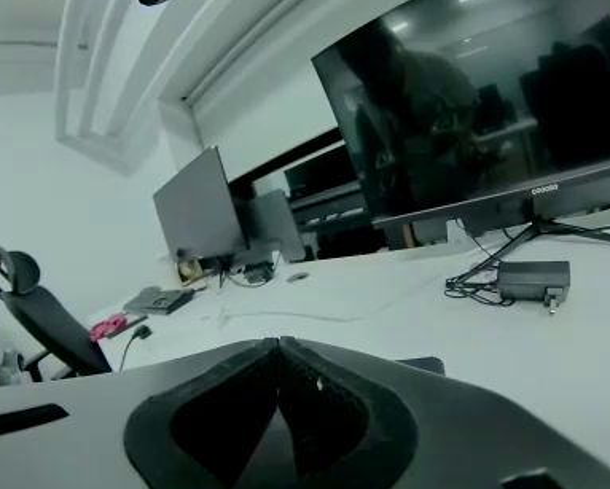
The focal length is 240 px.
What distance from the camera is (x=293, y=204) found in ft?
3.742

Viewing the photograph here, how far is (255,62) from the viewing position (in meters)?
0.886

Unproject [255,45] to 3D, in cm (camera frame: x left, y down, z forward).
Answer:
(20.1, -88.3, 85.0)

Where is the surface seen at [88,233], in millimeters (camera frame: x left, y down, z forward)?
(1512, -52, 1303)

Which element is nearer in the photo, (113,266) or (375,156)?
(375,156)

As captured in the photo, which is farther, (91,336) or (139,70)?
(139,70)

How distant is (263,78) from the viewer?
0.899m

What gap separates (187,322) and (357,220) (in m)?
0.795

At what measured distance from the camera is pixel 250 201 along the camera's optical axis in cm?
78.2

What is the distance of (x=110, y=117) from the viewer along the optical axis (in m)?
1.243

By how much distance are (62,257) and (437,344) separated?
6.494 ft

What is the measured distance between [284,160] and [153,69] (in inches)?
37.49

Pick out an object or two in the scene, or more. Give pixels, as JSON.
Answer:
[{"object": "monitor", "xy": [507, 86]}]

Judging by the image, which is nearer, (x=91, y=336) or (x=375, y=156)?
(x=375, y=156)

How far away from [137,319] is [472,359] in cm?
84.2

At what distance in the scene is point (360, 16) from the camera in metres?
0.616

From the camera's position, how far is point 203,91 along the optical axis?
110.5cm

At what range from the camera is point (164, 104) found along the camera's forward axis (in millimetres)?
1090
